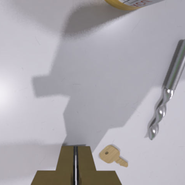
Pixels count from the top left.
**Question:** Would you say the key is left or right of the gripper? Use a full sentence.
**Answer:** Measured against the claw, the key lies right.

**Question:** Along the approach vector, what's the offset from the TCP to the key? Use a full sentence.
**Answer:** Projected onto the approach axis, the distance from the fingertips to the key comes to 13 mm.

